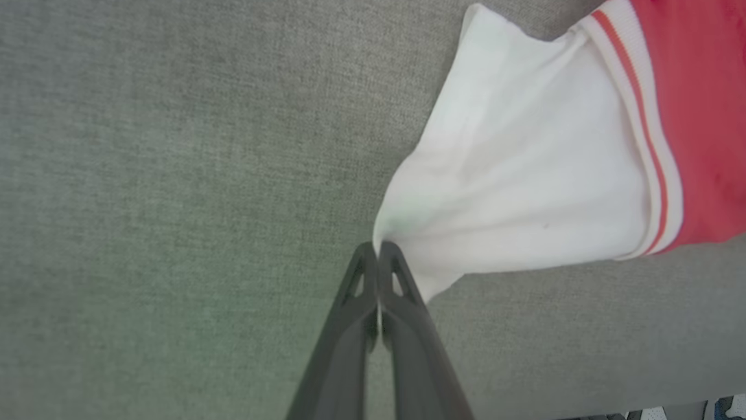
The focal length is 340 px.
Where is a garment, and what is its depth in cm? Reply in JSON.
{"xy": [621, 144], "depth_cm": 12.3}
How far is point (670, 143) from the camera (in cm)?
12.7
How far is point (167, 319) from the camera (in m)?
0.104
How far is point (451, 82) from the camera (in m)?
0.116
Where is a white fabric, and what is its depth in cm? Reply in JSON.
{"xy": [517, 192], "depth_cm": 11.5}
